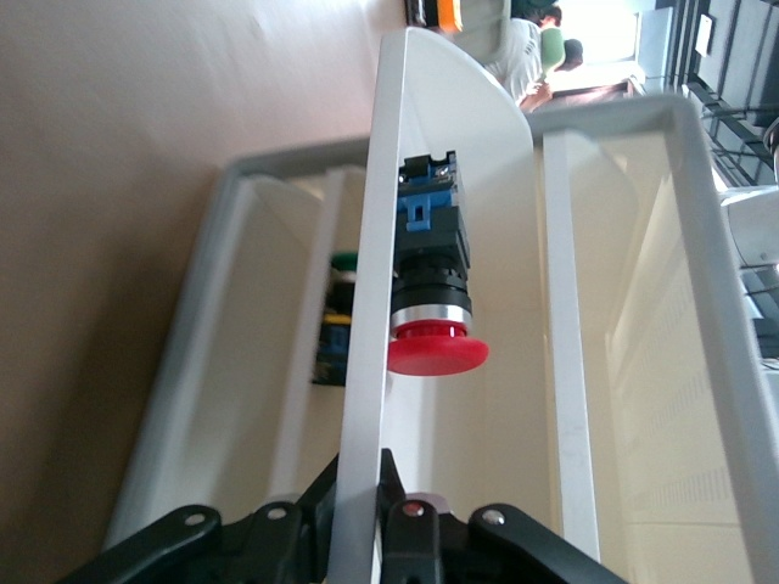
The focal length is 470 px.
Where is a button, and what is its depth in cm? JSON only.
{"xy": [432, 304], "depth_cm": 17.3}
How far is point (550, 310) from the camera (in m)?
0.22
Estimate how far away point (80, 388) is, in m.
0.22
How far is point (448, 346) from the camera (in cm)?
16.9
